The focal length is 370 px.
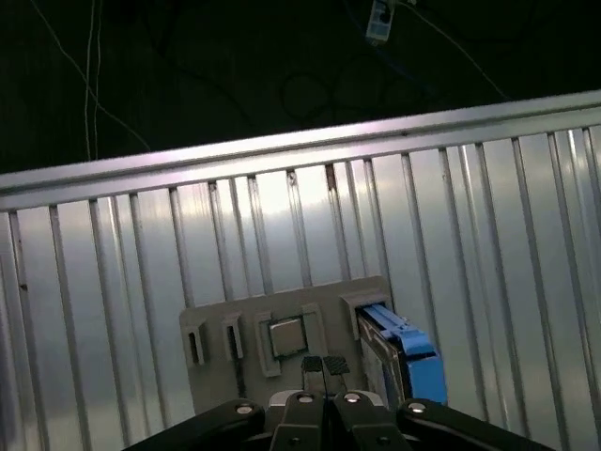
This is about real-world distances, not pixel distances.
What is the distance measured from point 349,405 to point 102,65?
139.7cm

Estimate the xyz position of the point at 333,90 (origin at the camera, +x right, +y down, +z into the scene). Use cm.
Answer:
(11.7, -45.8, 122.4)

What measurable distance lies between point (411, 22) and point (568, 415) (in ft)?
4.091

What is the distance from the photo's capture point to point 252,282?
375 millimetres

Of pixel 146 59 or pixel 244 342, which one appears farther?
pixel 146 59

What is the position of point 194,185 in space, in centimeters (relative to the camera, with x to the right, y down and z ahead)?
(-10.4, -4.5, 37.6)

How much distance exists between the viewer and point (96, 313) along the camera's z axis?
0.368 meters

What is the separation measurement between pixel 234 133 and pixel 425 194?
92.6 cm

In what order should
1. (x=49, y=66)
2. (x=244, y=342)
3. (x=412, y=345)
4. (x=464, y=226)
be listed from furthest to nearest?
(x=49, y=66), (x=464, y=226), (x=244, y=342), (x=412, y=345)

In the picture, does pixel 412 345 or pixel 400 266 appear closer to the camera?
pixel 412 345

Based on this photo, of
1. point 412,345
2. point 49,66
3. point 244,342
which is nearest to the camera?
point 412,345

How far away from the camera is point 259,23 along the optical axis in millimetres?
1217

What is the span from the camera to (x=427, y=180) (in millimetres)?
387

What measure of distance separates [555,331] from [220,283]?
0.352m

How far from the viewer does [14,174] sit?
36.7 cm

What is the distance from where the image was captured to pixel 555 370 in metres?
0.387

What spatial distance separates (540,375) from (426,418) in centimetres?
36.8

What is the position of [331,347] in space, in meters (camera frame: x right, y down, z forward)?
(0.032, 0.115, 0.366)

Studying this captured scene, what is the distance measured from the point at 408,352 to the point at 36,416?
372 mm

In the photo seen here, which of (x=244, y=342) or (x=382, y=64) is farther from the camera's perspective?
(x=382, y=64)

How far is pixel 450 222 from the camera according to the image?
15.30 inches

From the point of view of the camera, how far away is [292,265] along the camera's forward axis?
1.238 ft

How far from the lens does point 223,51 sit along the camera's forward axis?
121.0cm
